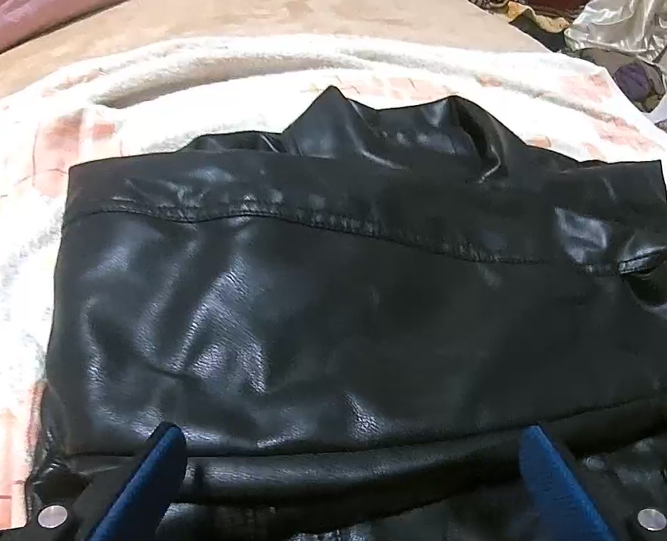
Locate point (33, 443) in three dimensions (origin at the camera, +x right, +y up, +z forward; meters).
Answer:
(-0.126, -0.068, 0.137)

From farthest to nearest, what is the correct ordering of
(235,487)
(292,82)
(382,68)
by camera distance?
(382,68) > (292,82) > (235,487)

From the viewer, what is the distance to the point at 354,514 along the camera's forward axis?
133mm

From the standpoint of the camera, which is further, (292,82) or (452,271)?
(292,82)

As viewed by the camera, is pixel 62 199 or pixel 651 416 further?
pixel 62 199

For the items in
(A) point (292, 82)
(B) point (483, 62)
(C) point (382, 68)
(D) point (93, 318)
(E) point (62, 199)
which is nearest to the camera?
(D) point (93, 318)

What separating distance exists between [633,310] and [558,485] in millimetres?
174

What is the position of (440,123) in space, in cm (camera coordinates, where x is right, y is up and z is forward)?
(8.9, 12.7, 34.6)

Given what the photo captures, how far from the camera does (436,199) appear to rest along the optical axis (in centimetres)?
22.4

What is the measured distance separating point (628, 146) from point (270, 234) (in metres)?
0.497

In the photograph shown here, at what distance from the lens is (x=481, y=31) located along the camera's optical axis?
73.0 cm

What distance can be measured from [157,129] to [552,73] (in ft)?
2.002

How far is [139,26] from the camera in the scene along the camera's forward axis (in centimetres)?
56.2

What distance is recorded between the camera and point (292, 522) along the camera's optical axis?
0.417ft

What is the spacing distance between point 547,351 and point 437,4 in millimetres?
982

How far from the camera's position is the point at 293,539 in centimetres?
12.9

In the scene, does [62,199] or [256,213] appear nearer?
[256,213]

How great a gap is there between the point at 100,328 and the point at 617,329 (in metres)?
0.238

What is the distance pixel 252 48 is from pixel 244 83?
59 millimetres

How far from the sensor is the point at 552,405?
14.7 cm

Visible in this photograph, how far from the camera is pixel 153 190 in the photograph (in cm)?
19.4

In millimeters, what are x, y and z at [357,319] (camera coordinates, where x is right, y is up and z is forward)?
(9, -19, 164)

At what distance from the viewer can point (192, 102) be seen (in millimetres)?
345
